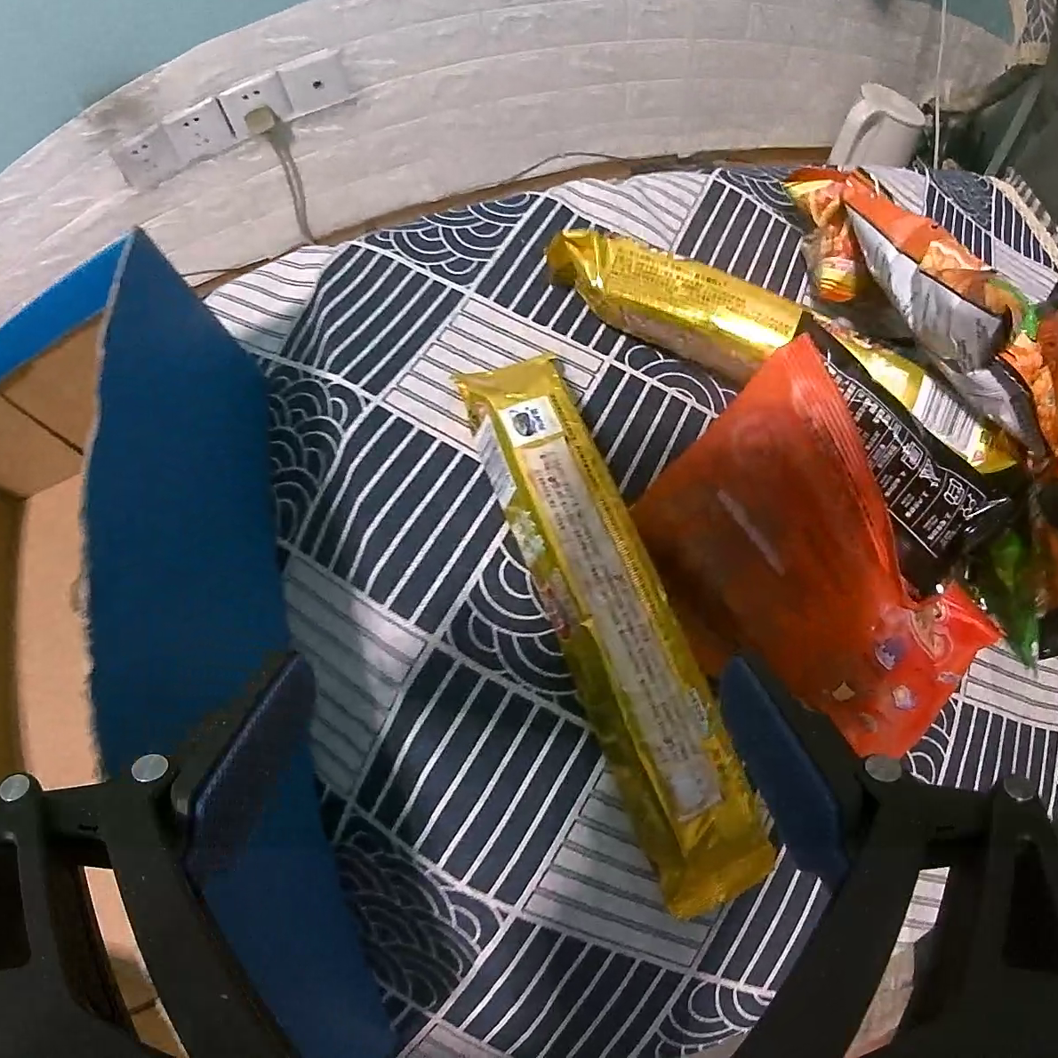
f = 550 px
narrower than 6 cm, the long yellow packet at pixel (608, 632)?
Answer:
yes
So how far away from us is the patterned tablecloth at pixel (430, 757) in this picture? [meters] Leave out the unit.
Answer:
0.173
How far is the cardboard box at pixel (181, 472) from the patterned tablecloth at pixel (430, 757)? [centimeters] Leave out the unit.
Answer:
12.6
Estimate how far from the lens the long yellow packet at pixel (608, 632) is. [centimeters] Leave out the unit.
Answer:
16.7
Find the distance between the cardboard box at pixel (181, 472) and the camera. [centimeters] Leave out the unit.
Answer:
14.9
